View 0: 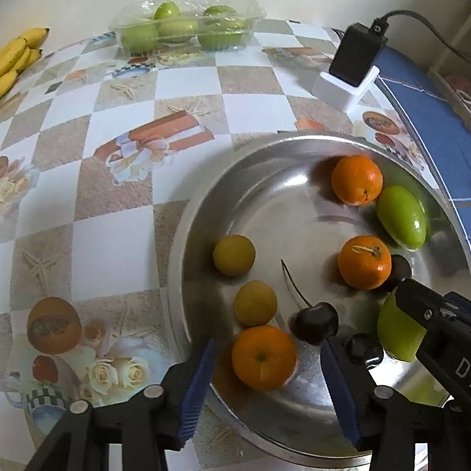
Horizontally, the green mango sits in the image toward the right.
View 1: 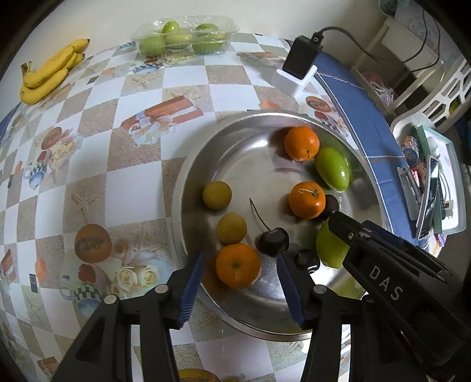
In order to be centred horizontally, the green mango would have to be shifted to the left.
